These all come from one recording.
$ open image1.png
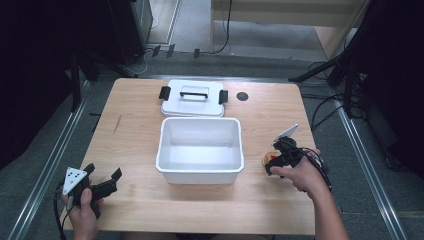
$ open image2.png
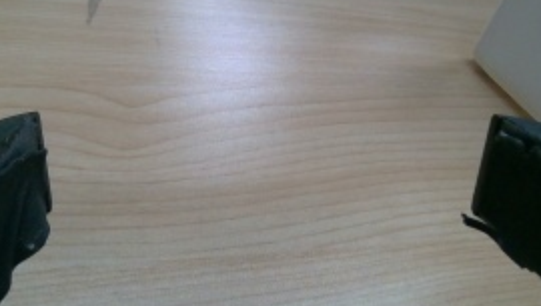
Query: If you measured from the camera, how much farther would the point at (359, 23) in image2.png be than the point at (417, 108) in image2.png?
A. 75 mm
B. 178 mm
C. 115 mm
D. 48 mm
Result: A. 75 mm
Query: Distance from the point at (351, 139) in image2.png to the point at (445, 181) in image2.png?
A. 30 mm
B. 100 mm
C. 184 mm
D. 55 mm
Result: D. 55 mm
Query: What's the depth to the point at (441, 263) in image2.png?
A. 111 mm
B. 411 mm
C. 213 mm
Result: C. 213 mm
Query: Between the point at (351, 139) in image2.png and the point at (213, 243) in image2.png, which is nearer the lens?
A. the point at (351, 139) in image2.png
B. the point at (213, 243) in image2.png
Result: B. the point at (213, 243) in image2.png
